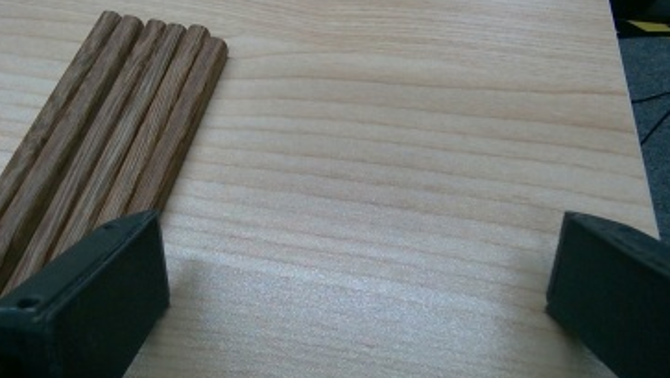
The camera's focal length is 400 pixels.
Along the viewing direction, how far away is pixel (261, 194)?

That's 10.9 centimeters.

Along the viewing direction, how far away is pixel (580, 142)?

That's 12.0 centimeters.

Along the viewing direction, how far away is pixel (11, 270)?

That's 9.4 centimeters.

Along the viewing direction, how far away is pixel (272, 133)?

That's 11.9 centimeters.

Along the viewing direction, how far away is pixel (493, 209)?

That's 10.9 centimeters.

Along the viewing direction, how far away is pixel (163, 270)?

That's 8.0 centimeters.

